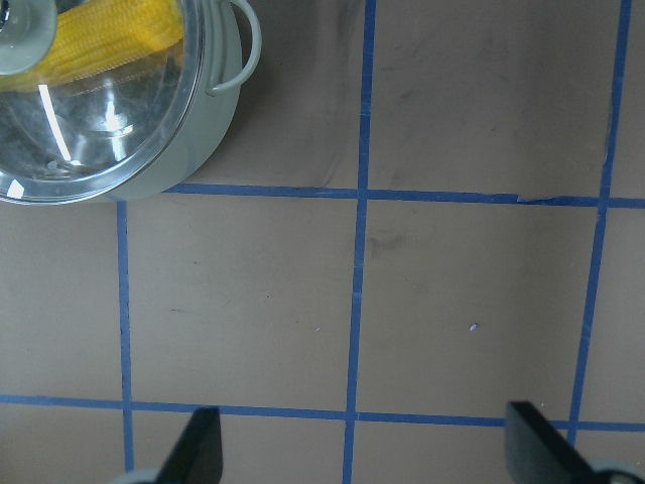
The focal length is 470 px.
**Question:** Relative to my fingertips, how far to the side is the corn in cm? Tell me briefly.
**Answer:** Approximately 18.3 centimetres to the left.

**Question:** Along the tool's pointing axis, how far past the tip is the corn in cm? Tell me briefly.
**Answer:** Still 21.7 centimetres.

